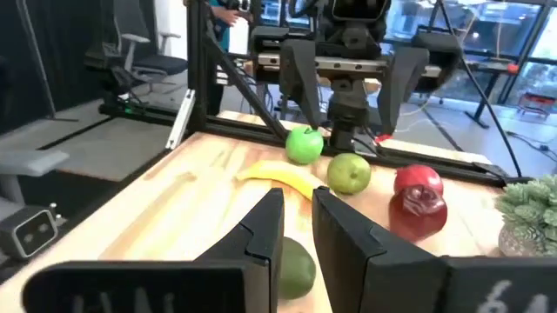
**which way to nudge the arm for the dark red apple located at column 416, row 204, left or right**
right

**Along the gripper's forward direction, how far do the fingertips have left to the dark red apple located at column 416, row 204, in m? Round it. Just the number.**
0.25

**Does the robot need to move its hand up or down, as its camera sees things, to point at the dark red apple located at column 416, row 204?**
down

**What's the range from the camera to the yellow banana, in m? Round it. Just the number.**
0.55

